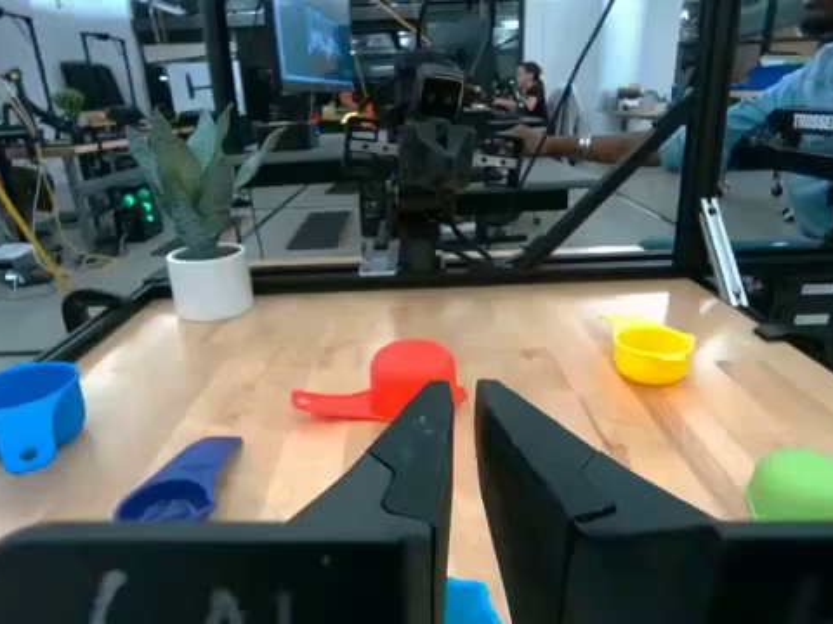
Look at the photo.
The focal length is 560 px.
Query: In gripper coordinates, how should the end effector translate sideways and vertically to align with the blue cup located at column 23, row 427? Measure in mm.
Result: 280 millimeters left; 147 millimeters down
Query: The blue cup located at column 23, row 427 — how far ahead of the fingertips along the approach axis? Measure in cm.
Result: 23.8 centimeters
